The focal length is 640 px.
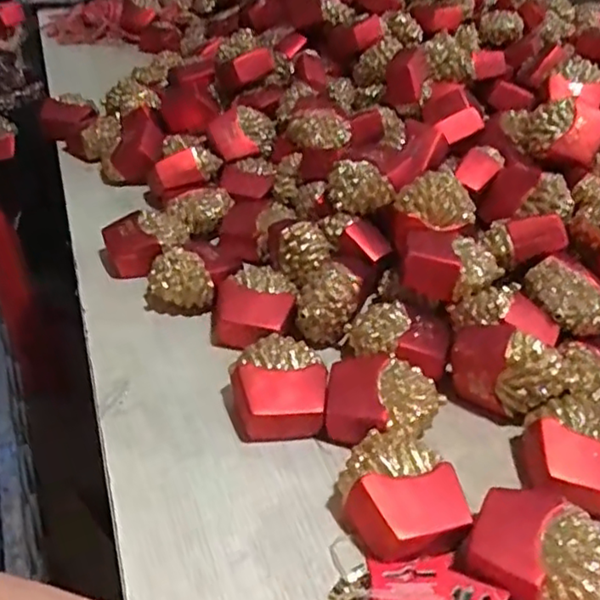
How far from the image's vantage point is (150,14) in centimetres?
127.2

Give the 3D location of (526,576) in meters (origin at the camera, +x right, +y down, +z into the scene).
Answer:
(0.128, 0.156, 0.360)

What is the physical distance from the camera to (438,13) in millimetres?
905

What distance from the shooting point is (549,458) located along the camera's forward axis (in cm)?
43.1

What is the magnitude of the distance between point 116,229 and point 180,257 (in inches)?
3.63

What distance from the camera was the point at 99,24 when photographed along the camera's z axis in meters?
1.20

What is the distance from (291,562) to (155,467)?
0.12 metres

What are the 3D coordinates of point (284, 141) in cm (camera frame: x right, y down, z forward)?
(-1.9, -18.7, 75.0)

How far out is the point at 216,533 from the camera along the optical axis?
417mm

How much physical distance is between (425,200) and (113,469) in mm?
346

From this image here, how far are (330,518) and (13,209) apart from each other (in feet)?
3.81

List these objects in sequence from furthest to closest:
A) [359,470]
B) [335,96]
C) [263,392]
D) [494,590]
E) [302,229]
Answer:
[335,96] → [302,229] → [263,392] → [359,470] → [494,590]

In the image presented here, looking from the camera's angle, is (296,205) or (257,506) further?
(296,205)

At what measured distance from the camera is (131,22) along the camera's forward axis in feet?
4.04

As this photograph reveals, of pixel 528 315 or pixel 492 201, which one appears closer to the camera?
pixel 528 315

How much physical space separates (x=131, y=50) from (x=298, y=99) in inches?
26.48

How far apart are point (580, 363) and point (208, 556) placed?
1.035 ft

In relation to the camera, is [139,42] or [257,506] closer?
[257,506]

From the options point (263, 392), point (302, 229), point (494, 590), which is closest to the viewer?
point (494, 590)

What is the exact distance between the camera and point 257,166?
2.489 ft

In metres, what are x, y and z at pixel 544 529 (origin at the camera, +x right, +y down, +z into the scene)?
(0.143, 0.134, 0.373)

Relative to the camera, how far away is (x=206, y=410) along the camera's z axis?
499mm

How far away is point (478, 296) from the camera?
51.8cm
